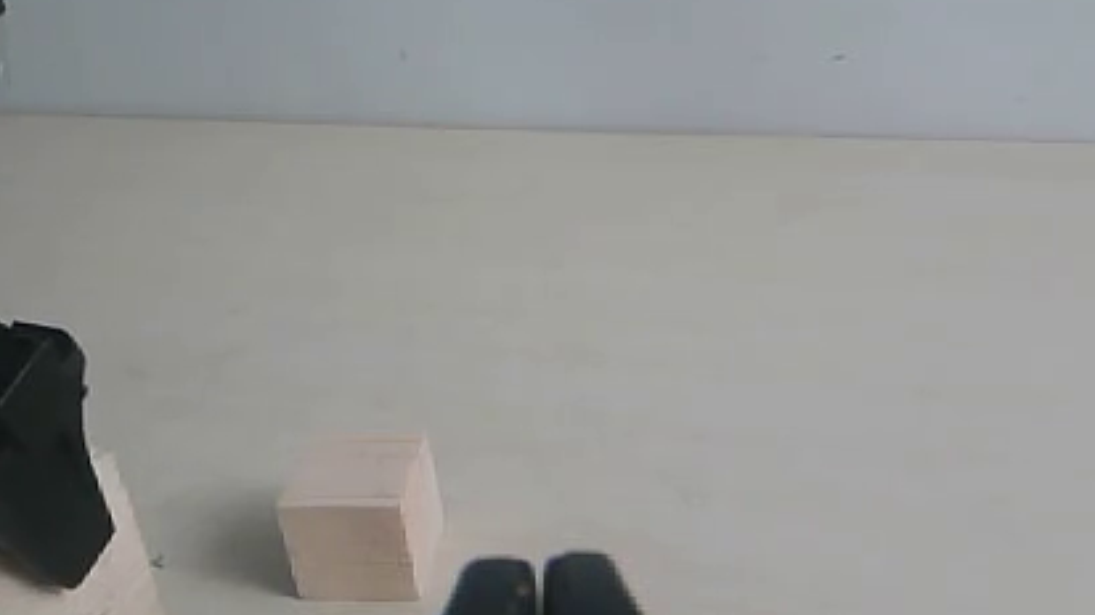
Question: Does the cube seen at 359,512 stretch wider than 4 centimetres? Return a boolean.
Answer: True

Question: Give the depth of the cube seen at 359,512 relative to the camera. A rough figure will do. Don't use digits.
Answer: Forty centimetres

